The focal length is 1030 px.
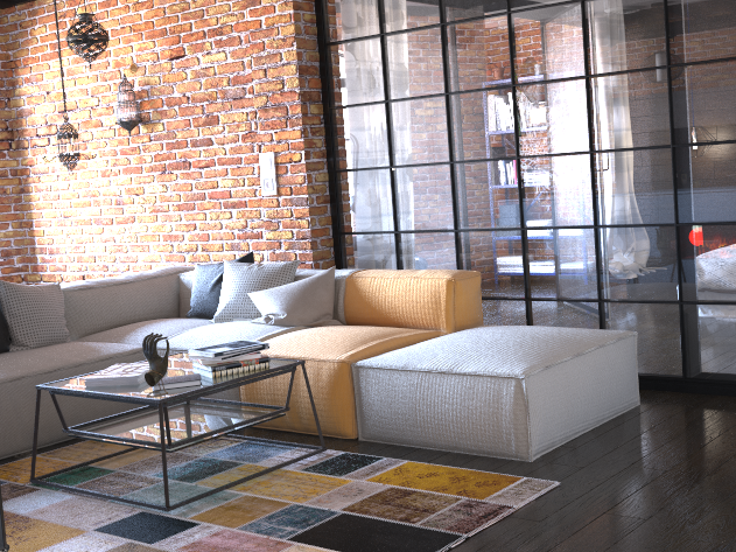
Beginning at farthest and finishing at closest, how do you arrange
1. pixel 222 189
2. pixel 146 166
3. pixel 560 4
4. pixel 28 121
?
1. pixel 28 121
2. pixel 146 166
3. pixel 222 189
4. pixel 560 4

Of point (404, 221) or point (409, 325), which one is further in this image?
point (404, 221)

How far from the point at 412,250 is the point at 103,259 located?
260 centimetres

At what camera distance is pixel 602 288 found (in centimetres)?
516

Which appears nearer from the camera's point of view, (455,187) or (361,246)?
(455,187)

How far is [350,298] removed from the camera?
548 centimetres

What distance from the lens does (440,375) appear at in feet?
13.9

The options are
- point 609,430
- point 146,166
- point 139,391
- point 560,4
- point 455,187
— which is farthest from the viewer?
point 146,166

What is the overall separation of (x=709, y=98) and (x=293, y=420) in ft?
7.94

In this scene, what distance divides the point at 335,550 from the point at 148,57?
447cm

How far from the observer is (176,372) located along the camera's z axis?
4.27 m

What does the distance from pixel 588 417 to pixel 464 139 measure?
1.86 m

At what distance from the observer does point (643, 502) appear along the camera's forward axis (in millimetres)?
3434

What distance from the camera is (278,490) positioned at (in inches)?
153

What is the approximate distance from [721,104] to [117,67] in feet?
13.6

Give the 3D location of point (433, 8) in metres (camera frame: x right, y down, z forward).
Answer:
(0.36, -1.46, 5.61)

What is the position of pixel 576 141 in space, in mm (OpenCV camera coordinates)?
(1054, -677, 5155)

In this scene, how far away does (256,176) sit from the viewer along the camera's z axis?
6.35 metres

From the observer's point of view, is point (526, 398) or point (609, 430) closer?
point (526, 398)

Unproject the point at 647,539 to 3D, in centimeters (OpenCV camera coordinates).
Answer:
(85, 80, 310)

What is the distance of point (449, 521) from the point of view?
3.39 metres

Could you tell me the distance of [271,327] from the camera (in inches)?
209

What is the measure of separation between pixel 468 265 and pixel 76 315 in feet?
7.20
